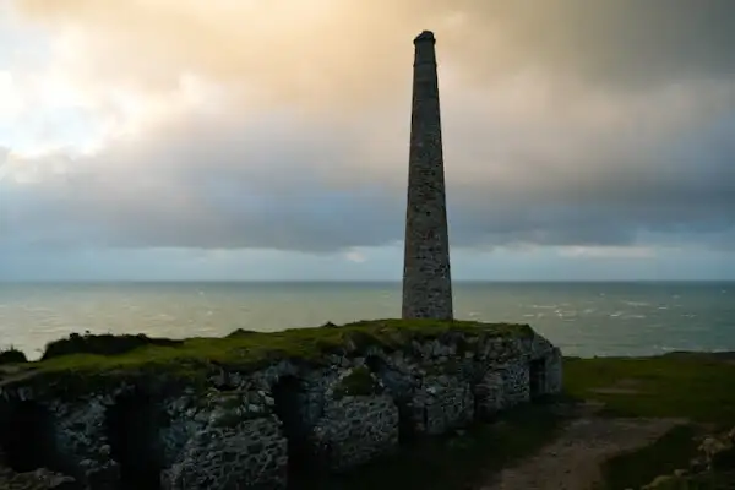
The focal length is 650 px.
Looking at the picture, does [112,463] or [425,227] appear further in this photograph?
[425,227]

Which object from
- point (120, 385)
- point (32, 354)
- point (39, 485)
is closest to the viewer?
point (39, 485)

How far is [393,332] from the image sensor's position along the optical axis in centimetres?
1895

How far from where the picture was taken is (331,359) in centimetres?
1634

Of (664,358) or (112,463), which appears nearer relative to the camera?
(112,463)

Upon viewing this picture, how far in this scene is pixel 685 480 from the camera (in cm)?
1189

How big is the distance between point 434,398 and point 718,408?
10.7m

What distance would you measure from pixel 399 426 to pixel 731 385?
16.8 meters

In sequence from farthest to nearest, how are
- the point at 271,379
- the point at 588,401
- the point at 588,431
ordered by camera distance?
the point at 588,401, the point at 588,431, the point at 271,379

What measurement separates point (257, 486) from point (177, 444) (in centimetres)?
181

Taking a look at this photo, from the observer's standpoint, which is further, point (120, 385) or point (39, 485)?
point (120, 385)

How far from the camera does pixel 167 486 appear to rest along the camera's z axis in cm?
1226

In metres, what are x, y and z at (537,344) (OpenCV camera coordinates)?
(6.02, 3.54, 23.17)

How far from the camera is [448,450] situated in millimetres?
17094

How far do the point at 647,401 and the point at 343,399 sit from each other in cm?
1377

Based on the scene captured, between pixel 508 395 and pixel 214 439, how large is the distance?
11.7 metres

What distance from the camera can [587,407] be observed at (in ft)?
74.3

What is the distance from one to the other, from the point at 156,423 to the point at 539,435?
1115cm

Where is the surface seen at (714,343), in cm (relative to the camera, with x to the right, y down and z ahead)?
(3575, 1015, 6719)

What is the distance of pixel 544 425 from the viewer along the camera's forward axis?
789 inches

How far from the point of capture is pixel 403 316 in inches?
1022

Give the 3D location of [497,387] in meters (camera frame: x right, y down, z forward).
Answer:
(4.10, 4.49, 20.53)

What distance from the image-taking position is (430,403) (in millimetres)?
17969
